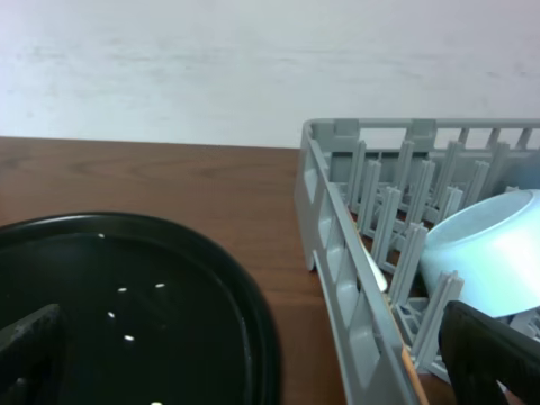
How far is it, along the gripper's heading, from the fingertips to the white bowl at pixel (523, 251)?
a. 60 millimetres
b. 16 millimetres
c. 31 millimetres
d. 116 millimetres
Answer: d
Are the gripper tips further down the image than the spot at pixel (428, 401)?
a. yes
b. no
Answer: b
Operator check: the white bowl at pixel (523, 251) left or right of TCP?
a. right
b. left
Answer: a
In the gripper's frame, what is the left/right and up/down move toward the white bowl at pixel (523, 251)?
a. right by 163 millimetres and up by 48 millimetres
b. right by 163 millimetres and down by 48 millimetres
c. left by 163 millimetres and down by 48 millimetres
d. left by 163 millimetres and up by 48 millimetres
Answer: b
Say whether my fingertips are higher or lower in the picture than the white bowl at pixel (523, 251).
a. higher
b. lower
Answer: b
